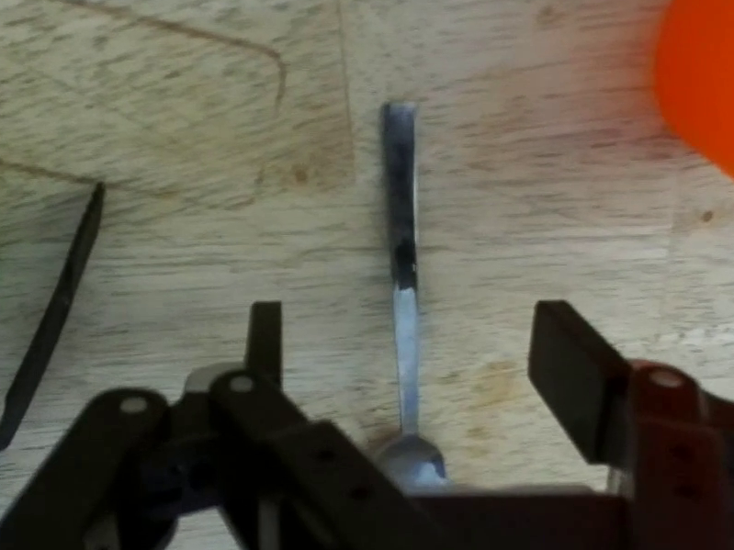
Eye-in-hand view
How much farther off is the spot at (131, 118) than the spot at (709, 461), in centimetres? Just the number.
4.9

Which is farther away in this picture, the metal spoon at pixel (405, 349) or the spot at (59, 258)?
metal spoon at pixel (405, 349)

Based on this photo, what's the distance between the metal spoon at pixel (405, 349) and the spot at (59, 258), in centimetres? Just the number.
9.6

Which one is less deep in the scene, the spot at (656, 370) or the spot at (557, 349)?
spot at (656, 370)

Given 35 centimeters, is the spot at (455, 380) nearer the camera than that?
Yes.

